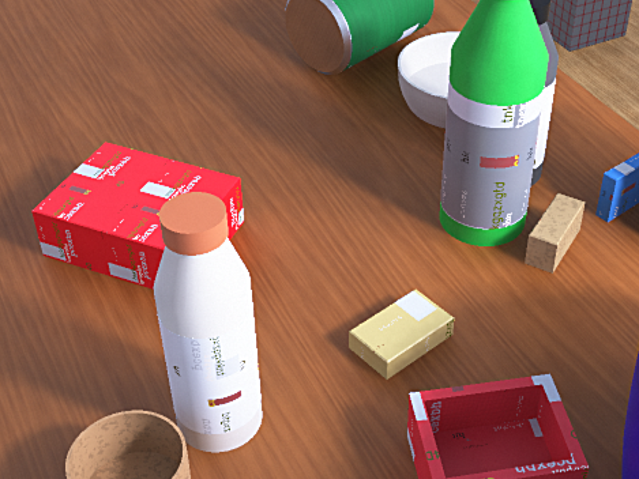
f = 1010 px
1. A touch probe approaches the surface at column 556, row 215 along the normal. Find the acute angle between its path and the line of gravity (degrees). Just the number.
0
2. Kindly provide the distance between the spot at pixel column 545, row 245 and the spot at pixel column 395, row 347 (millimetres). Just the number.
127
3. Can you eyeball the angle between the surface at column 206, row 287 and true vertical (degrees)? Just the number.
19
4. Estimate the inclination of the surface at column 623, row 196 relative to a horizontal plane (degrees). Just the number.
90
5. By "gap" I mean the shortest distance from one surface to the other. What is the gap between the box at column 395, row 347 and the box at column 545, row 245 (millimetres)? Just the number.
80
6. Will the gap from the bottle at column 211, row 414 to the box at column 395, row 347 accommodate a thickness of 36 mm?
Yes.
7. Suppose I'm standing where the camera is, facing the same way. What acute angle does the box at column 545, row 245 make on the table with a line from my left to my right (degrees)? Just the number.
58
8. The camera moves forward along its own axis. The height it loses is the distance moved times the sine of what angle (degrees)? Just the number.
41
